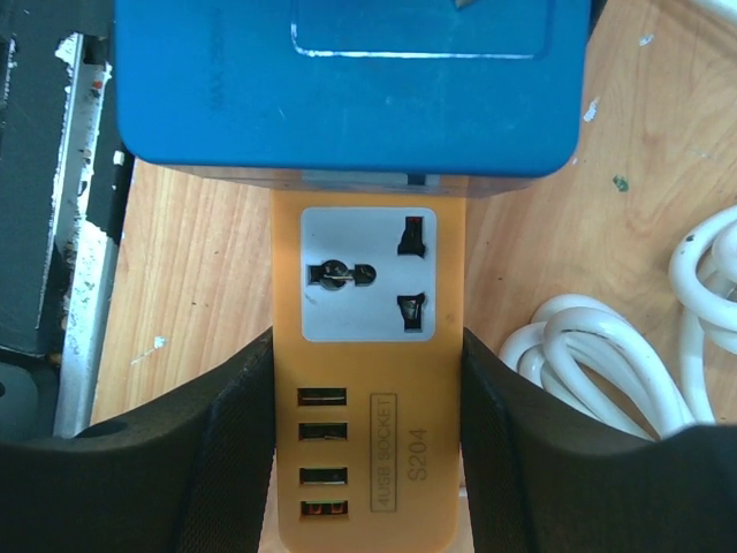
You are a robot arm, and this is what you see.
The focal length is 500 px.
From the camera, how far is point (165, 112) in mm? No need to be exact. 63
Let me know the depth of point (647, 416). Answer in mm. No need to be exact. 148
What's the camera depth reading for point (1, 166) in mm? No need to be exact. 167
How distant is point (647, 416) from point (356, 113) in mm? No need to be exact. 139
Is point (326, 448) or point (356, 113) the nearer one? point (356, 113)
Find the depth of point (410, 480). Answer in mm. No need to be exact. 131
